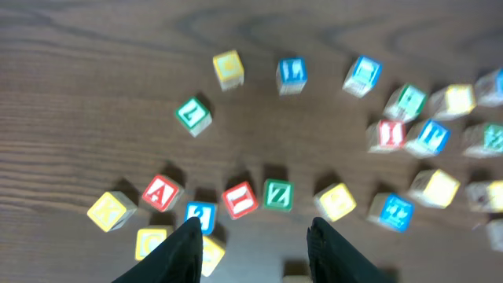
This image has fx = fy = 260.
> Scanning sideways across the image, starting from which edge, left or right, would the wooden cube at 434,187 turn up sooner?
Right
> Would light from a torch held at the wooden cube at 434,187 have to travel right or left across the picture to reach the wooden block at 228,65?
Left
